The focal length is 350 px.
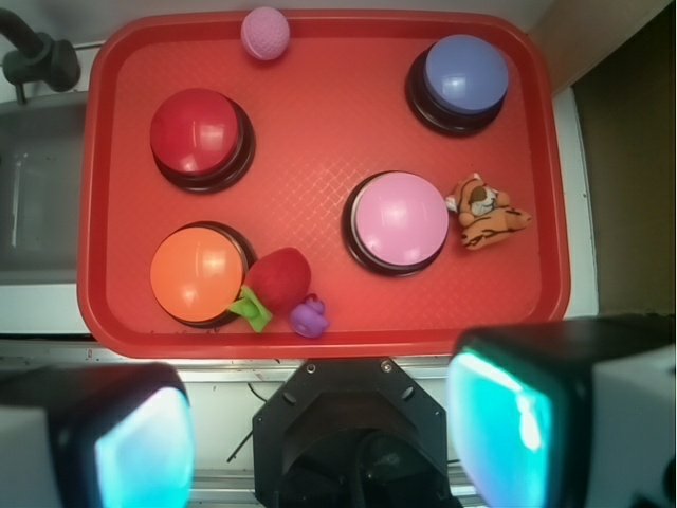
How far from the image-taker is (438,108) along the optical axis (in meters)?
0.288

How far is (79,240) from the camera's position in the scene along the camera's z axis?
29.5 centimetres

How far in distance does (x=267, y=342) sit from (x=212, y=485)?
145 millimetres

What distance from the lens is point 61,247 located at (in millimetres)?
322

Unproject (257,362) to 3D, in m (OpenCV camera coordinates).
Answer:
(-0.057, 0.092, 0.311)

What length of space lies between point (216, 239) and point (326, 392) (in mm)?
150

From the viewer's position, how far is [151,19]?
1.001ft

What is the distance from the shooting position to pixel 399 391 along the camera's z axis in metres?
0.277

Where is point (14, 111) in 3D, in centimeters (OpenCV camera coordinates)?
(-32.5, -15.6, 33.3)

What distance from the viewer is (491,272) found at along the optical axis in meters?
0.303

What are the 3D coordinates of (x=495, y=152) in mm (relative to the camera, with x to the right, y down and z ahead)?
(158, -96, 309)

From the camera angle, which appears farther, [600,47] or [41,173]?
[41,173]

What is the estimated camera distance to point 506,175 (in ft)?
1.010

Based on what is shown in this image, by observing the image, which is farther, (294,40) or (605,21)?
(294,40)

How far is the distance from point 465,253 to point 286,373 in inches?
7.50

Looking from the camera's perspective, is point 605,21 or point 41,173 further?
point 41,173

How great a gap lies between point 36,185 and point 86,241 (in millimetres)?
104

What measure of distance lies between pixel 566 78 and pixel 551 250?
5.85 inches

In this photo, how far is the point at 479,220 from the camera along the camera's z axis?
277 millimetres

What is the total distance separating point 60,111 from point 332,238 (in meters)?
0.306

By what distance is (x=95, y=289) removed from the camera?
29.6 centimetres
